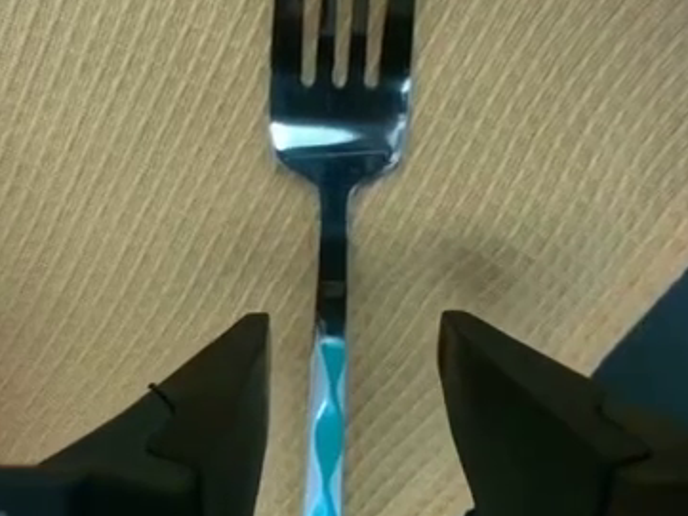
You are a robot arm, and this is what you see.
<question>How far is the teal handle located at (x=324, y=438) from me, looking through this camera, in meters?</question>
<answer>Its depth is about 0.12 meters.</answer>
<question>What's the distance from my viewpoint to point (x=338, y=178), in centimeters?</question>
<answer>The camera is 11 centimeters from point (x=338, y=178).</answer>
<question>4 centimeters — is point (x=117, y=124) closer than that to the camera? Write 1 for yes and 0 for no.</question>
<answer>0</answer>
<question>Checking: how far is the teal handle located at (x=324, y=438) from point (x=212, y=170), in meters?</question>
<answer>Estimated: 0.06 meters.</answer>
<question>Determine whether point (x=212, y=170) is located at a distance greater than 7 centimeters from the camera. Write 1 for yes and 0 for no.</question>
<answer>1</answer>
